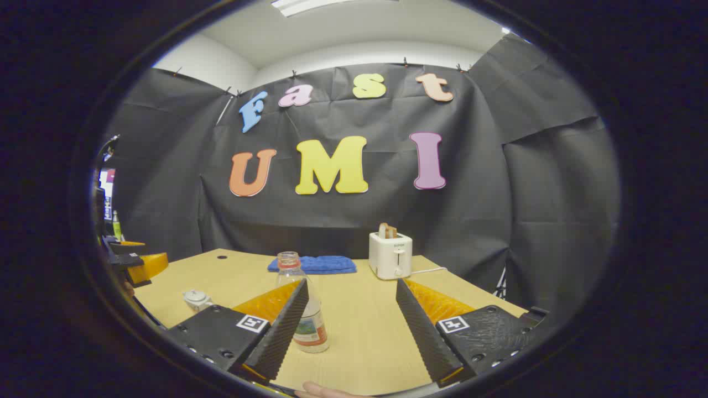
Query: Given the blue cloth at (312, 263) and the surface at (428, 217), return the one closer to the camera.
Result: The blue cloth at (312, 263)
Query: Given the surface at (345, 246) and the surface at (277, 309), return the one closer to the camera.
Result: The surface at (277, 309)
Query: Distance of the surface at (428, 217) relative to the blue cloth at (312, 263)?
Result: 54.3 cm
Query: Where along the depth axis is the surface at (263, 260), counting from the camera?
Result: 70.6 cm
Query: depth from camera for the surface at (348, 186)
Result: 80.0 cm
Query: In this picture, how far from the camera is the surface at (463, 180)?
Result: 70.6 cm
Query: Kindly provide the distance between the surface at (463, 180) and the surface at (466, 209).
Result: 15.0 cm
